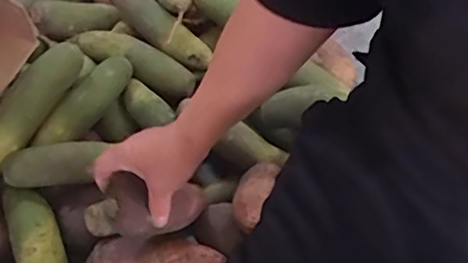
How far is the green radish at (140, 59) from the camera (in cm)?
84.0
